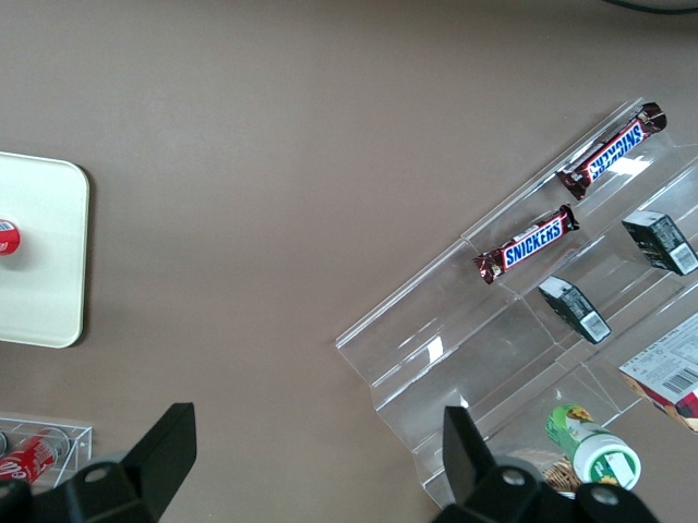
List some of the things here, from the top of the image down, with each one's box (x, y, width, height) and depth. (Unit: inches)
clear plastic bin: [336, 99, 362, 408], 24.1 in
chocolate bar: [473, 205, 106, 78], 20.8 in
small black box: [539, 276, 72, 68], 18.2 in

